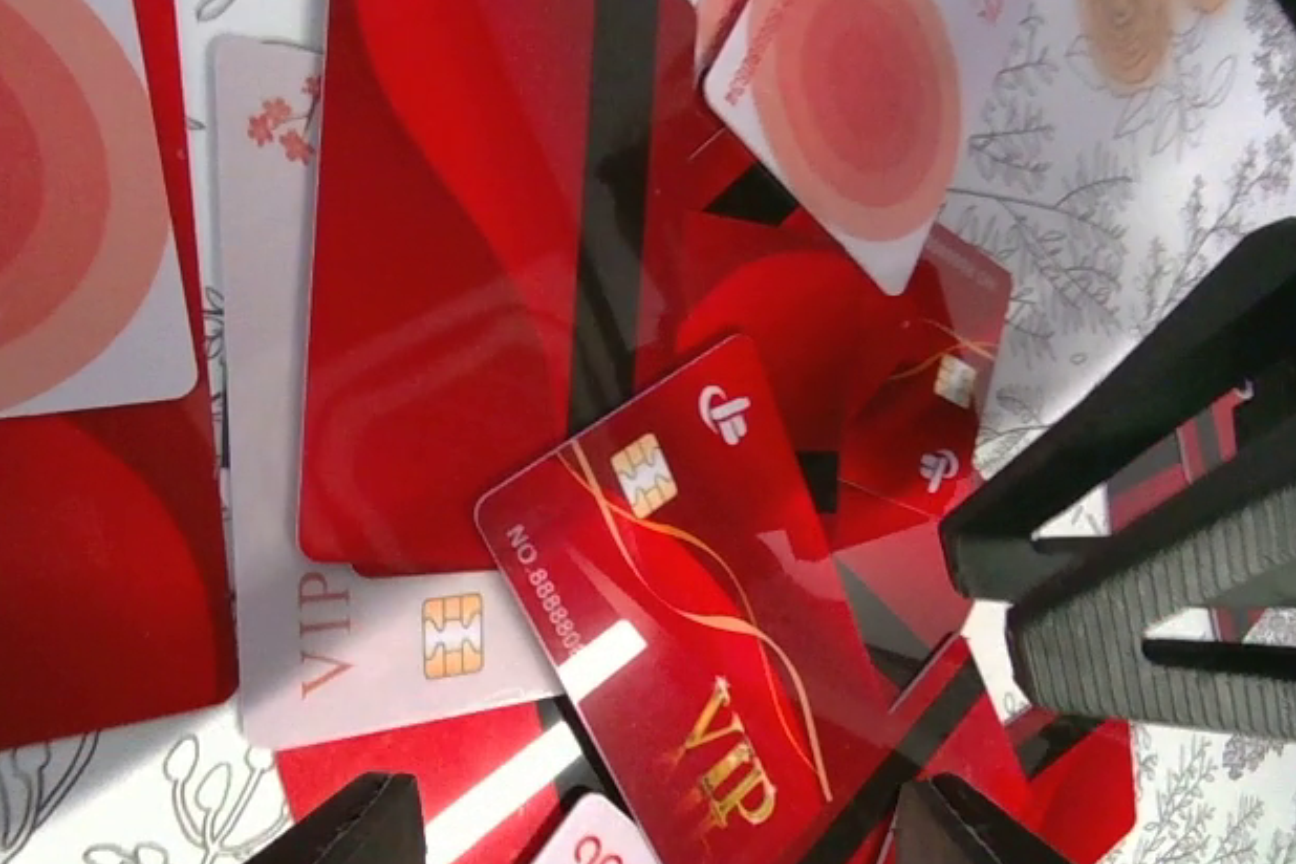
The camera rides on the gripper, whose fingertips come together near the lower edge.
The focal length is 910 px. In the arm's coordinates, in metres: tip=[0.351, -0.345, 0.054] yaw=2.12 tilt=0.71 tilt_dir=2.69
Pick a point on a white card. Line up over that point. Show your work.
White card: at (374, 653)
Where the gripper would land: (491, 718)
Error right in the picture: about -0.017 m
Error up in the picture: about 0.013 m
Picture right, in the arm's axes = (cos(yaw), sin(yaw)) = (cos(2.12), sin(2.12)) = (-0.522, 0.853)
Picture up, in the arm's axes = (-sin(yaw), cos(yaw)) = (-0.853, -0.522)
Move = error right * picture right + error up * picture up = -0.017 * (-0.522, 0.853) + 0.013 * (-0.853, -0.522) = (-0.002, -0.021) m
Goal = tip + move = (0.351, -0.345) + (-0.002, -0.021) = (0.349, -0.366) m
Length of the move = sqrt((-0.002)^2 + (-0.021)^2) = 0.021 m
Already lined up (within 0.02 m)? 0.021 >= 0.02, so no
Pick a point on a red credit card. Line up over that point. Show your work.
Red credit card: at (653, 533)
Where the gripper would land: (491, 718)
Error right in the picture: about 0.026 m
Error up in the picture: about 0.025 m
Picture right, in the arm's axes = (cos(yaw), sin(yaw)) = (cos(2.12), sin(2.12)) = (-0.522, 0.853)
Picture up, in the arm's axes = (-sin(yaw), cos(yaw)) = (-0.853, -0.522)
Move = error right * picture right + error up * picture up = 0.026 * (-0.522, 0.853) + 0.025 * (-0.853, -0.522) = (-0.035, 0.009) m
Goal = tip + move = (0.351, -0.345) + (-0.035, 0.009) = (0.316, -0.336) m
Length of the move = sqrt((-0.035)^2 + 0.009^2) = 0.036 m
Already lined up (within 0.02 m)? 0.036 >= 0.02, so no
